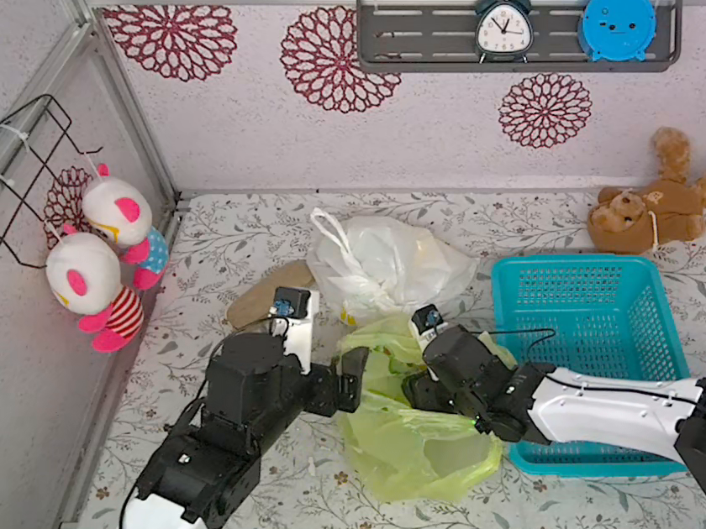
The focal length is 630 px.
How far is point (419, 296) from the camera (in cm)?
99.8
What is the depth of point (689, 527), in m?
0.842
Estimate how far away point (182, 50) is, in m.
1.039
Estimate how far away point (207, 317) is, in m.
1.054
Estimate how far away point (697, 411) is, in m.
0.512
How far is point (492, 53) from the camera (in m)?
0.924
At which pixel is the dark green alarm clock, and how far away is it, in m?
(503, 25), 0.915 m
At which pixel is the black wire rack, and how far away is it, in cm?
(11, 189), 76.9 cm
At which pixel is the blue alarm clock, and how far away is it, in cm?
(618, 15), 91.7 cm
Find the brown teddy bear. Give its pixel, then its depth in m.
(624, 223), 1.075 m
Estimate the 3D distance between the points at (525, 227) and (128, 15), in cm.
76.0
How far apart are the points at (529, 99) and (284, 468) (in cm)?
73.9
